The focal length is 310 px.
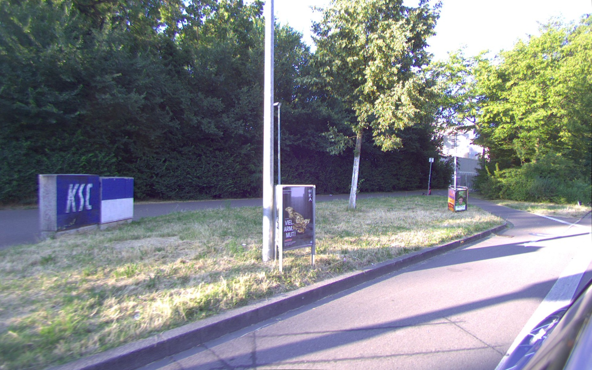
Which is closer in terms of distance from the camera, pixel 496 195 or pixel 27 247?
pixel 27 247

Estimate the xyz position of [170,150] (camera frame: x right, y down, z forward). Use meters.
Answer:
(-7.42, -1.84, 18.77)

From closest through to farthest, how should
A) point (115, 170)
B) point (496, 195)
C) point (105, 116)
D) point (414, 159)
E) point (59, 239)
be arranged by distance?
point (59, 239), point (105, 116), point (115, 170), point (496, 195), point (414, 159)

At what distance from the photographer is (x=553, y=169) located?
1938 cm

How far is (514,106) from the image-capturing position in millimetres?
21261

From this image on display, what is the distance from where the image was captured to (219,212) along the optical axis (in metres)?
9.87

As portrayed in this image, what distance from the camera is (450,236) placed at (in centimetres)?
733

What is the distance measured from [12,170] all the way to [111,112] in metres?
4.04

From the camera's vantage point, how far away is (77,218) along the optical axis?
6590mm

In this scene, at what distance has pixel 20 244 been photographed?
5.44 meters

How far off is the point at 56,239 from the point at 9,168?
26.7 ft

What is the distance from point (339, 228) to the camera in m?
7.63

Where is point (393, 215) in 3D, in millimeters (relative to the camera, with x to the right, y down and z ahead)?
(3531, 1123, 10621)

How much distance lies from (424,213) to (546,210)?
22.6 feet

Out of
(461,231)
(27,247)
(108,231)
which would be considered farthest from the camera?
(461,231)

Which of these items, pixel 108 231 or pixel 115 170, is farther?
pixel 115 170

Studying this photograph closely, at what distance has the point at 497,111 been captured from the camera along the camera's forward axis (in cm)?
2060

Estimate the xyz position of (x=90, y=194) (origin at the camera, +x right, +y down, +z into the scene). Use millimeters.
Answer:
(-4570, 285, 6932)

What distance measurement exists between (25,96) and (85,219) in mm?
7803

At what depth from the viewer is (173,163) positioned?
15.7 m

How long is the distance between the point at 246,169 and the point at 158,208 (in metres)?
6.68

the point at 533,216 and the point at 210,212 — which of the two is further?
the point at 533,216

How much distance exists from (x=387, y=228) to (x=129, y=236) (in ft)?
19.6
